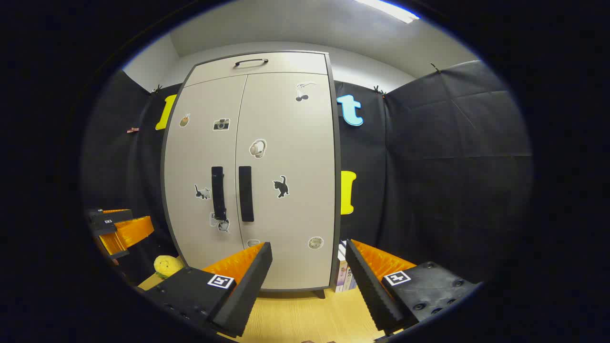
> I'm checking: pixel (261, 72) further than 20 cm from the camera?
Yes
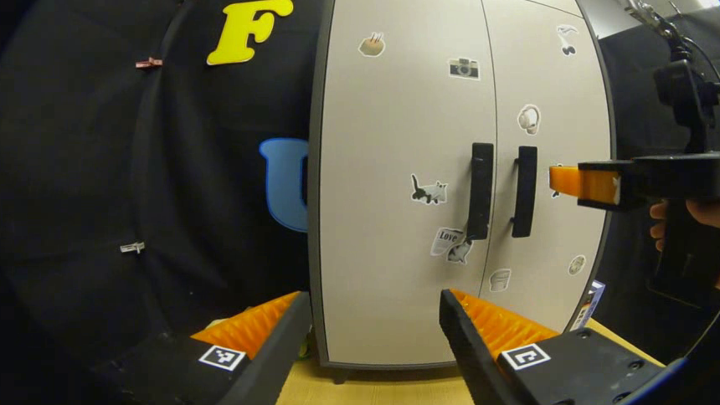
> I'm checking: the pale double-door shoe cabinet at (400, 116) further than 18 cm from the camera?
Yes
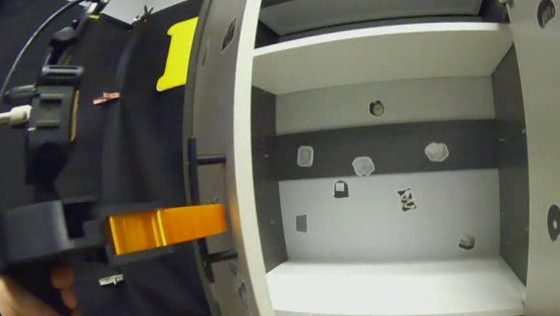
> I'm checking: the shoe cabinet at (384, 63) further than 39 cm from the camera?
Yes
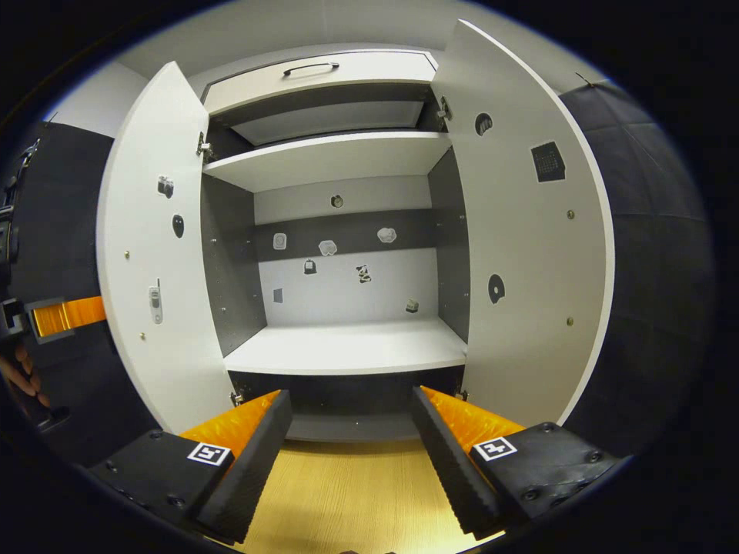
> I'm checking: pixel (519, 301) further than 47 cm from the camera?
No
